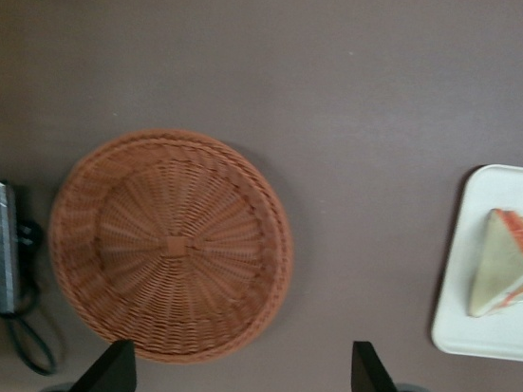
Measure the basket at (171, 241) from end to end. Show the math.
True size ≈ 29.1 cm
Endpoints: (104, 145), (239, 347)
Apparent size = √((239 - 104)² + (347 - 145)²) = 243 px
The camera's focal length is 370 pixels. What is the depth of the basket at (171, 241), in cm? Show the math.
Depth = focal length × true size / apparent size = 370 × 29.1 / 243 = 44.3 cm
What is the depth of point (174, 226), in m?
0.47
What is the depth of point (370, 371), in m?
0.12
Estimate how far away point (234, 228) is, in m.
0.47
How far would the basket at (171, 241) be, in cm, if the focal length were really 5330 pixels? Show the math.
Depth = focal length × true size / apparent size = 5330 × 29.1 / 243 = 638.3 cm
